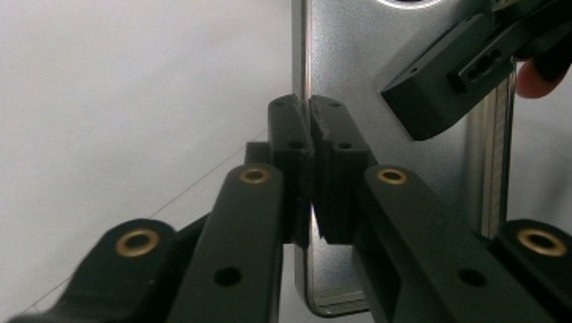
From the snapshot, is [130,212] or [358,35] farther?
[130,212]

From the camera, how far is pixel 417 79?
0.339 ft

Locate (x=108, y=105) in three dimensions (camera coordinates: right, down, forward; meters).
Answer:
(-0.113, -0.036, 0.215)

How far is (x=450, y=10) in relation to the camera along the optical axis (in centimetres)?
12.3

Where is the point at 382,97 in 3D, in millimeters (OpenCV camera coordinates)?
(34, -23, 122)

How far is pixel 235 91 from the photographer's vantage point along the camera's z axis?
24.3cm

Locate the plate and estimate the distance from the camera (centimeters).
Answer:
(349, 54), 12.3 centimeters

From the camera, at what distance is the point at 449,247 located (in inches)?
2.20

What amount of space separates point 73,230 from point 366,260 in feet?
0.506

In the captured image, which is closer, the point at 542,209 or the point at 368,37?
the point at 368,37

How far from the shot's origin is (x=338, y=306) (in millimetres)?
121

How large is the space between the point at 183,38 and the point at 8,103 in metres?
0.123

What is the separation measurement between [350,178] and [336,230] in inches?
0.56

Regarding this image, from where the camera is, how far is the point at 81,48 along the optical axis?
0.785 feet

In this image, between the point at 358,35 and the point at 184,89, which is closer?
the point at 358,35

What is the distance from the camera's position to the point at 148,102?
0.223 metres

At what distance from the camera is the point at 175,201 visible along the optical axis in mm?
187

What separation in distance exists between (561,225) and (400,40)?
194 mm
